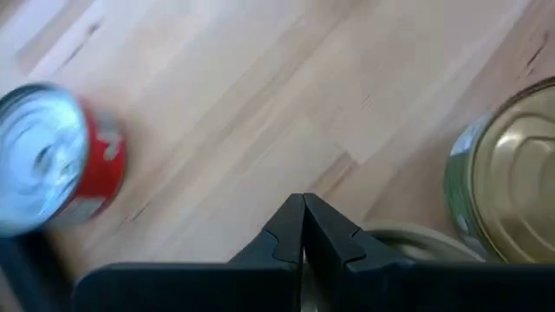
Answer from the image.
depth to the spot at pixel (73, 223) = 17.4 cm
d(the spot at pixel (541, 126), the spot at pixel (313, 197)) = 10.8 cm
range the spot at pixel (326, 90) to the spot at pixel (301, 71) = 1.9 cm
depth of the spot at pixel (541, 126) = 12.2 cm
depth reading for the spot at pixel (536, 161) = 12.1 cm
